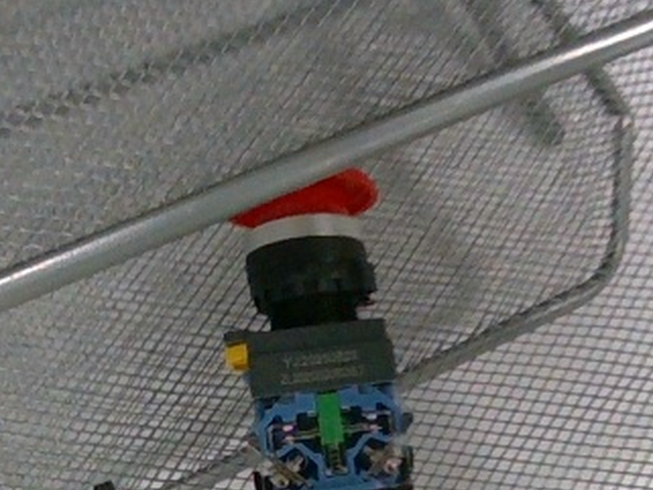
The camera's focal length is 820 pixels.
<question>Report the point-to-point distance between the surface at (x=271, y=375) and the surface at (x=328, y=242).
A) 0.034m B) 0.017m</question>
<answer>A)</answer>
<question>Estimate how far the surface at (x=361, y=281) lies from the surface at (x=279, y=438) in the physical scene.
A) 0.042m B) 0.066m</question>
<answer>A)</answer>
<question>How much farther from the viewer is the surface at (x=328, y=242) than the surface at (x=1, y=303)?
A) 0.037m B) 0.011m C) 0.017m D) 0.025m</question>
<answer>A)</answer>
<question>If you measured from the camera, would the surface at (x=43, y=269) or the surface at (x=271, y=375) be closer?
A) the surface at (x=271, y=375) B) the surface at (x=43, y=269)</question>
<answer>B)</answer>
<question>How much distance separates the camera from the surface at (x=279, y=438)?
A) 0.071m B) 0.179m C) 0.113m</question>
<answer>B)</answer>
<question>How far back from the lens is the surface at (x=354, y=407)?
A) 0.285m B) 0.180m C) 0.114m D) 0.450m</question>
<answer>B)</answer>
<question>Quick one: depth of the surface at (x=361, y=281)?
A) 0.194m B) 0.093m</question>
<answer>A)</answer>
